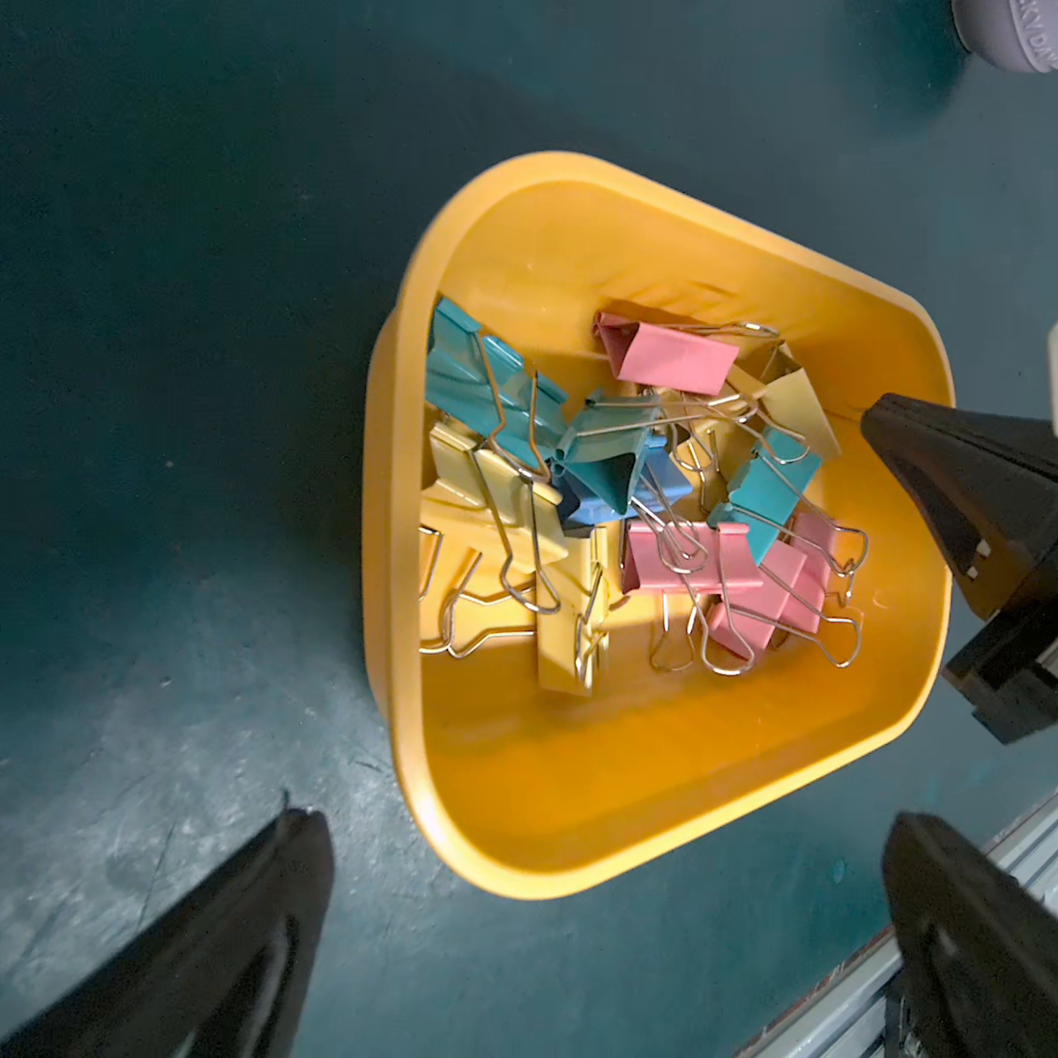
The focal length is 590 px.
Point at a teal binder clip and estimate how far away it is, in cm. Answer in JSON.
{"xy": [480, 383], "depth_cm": 17.3}
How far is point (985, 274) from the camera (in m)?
0.41
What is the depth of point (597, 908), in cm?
22.8
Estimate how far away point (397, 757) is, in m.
0.12
